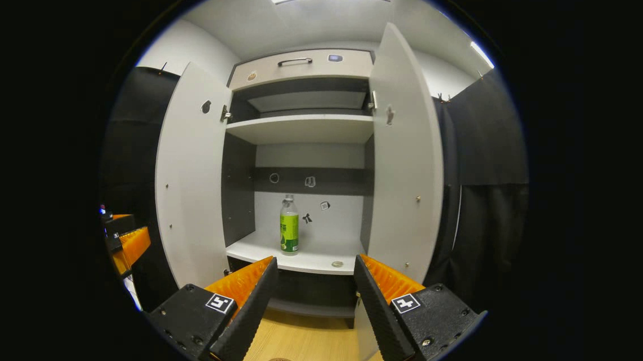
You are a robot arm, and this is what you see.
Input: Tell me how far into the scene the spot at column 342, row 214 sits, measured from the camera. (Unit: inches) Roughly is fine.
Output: 28 inches
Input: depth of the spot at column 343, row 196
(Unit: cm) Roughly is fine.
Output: 72 centimeters
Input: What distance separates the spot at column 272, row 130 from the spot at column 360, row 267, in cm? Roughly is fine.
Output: 52 centimeters
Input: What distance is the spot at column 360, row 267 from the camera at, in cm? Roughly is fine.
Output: 12 centimeters
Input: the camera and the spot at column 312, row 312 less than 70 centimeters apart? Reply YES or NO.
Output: YES
